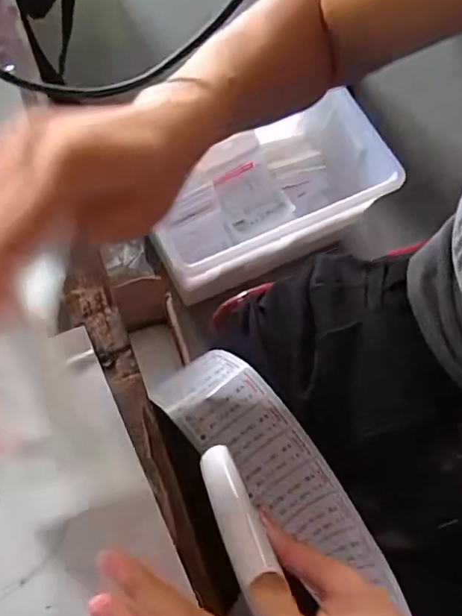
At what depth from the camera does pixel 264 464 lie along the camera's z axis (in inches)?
16.73

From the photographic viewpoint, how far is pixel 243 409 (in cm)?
42.5

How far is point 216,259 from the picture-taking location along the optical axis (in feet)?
2.916

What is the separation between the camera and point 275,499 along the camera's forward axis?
0.421m

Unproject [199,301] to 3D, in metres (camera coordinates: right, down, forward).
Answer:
(-0.083, 0.004, 1.091)

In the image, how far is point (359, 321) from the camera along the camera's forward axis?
43.8 cm

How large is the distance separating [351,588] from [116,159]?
0.227 metres

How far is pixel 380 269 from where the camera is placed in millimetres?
466

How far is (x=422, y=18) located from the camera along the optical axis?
359mm

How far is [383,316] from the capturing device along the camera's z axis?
43.4cm

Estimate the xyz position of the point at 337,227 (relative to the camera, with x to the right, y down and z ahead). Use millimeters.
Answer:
(210, -152, 1104)

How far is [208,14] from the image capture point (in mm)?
2138

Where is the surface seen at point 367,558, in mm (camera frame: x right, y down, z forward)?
(111, 219, 409)
